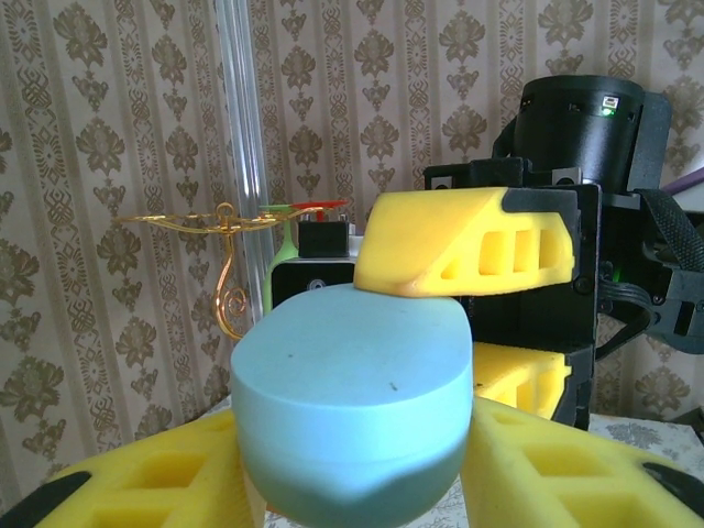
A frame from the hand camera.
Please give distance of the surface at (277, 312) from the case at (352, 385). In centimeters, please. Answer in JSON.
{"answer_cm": 2.7}

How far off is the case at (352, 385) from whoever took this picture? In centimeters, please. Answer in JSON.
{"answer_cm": 5.8}

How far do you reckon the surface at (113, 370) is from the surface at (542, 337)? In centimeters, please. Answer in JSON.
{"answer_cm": 59.8}

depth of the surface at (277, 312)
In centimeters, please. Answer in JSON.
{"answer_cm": 8.0}

